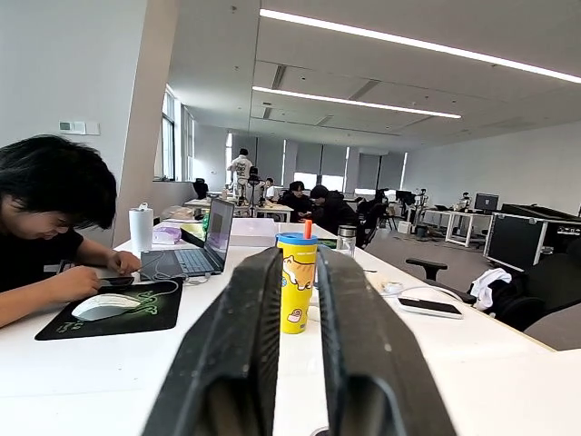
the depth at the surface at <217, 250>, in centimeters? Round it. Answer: 101 cm
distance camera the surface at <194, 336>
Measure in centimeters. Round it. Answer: 6 cm
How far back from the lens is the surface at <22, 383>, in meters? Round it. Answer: 0.39 m
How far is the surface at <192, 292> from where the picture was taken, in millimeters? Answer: 760 mm
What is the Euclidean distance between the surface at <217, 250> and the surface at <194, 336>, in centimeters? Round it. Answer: 98 cm
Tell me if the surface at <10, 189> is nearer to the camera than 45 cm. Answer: nope
